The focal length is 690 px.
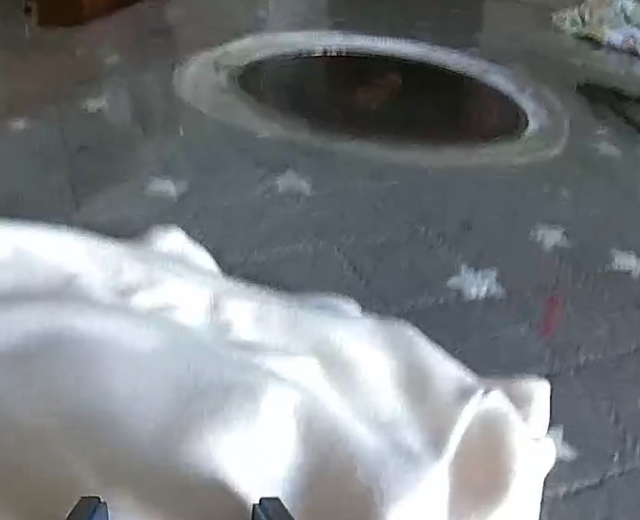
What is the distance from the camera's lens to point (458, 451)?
19.1 cm

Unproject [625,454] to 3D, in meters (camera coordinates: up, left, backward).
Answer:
(-0.065, -0.114, -0.228)

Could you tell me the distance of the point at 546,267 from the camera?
1.078 ft

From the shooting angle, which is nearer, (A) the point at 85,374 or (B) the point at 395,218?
(A) the point at 85,374

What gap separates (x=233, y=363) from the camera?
20.9 centimetres

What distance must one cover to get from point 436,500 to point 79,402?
103 millimetres

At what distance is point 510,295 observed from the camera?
304 millimetres

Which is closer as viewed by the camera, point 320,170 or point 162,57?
point 320,170

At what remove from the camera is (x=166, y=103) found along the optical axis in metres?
0.470

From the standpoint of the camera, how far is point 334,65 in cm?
58.4

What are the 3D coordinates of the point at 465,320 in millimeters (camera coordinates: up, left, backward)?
(-24, -61, -284)

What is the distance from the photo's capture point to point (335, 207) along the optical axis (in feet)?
1.169

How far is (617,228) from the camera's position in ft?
1.238

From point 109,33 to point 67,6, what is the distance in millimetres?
2967

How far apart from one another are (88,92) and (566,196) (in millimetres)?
341

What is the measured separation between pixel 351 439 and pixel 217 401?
0.037 m

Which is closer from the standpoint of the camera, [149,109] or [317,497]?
[317,497]

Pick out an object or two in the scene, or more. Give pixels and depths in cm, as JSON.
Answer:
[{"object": "round inset", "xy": [380, 85], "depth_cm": 55.3}]
